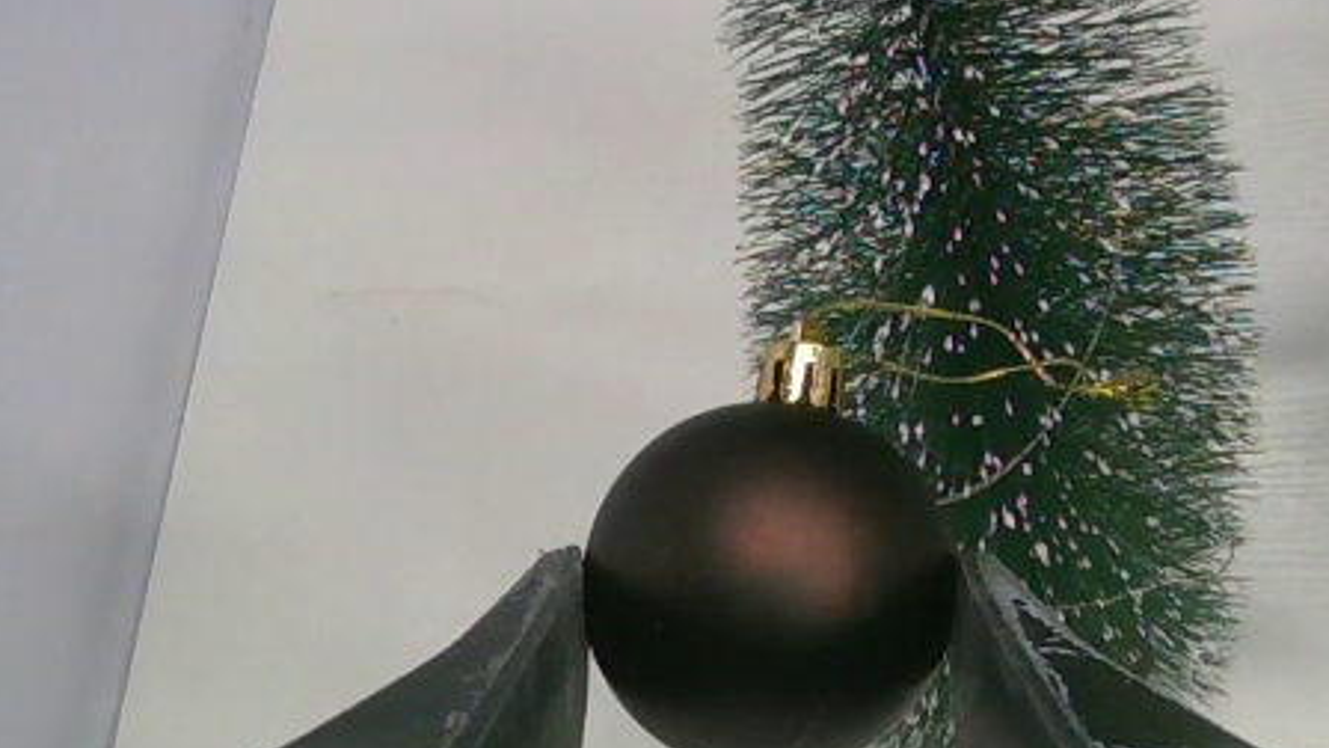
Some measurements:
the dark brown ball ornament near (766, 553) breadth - 1.8 inches
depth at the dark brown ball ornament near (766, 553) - 5.2 inches
